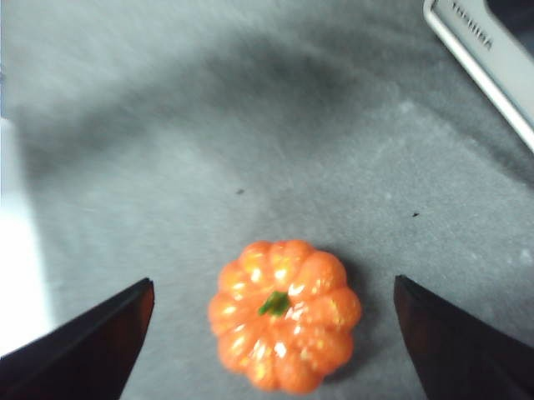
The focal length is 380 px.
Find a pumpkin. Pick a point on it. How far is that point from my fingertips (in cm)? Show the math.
Where the fingertips would meet: at (276, 288), depth ~ 12.3 cm
Pumpkin: at (285, 326), depth ~ 19.4 cm
Ahead = object depth - fingertip depth = 19.4 - 12.3 = 7.1 cm
Right of the fingertips ~ 0.5 cm
Down from the fingertips ~ 3.6 cm
Distance = sqrt(ahead**2 + right**2 + down**2) = sqrt(7.1**2 + 0.5**2 + 3.6**2) = 8.0 cm
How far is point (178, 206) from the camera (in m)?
0.28
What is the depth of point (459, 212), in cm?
24.5
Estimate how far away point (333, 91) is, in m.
0.29
